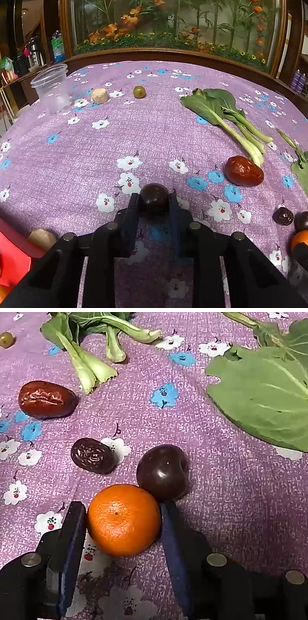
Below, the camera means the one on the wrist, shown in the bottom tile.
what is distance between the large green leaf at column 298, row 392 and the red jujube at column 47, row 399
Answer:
169 mm
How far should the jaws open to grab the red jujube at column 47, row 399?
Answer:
28 mm
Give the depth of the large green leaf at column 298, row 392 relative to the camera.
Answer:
130 mm
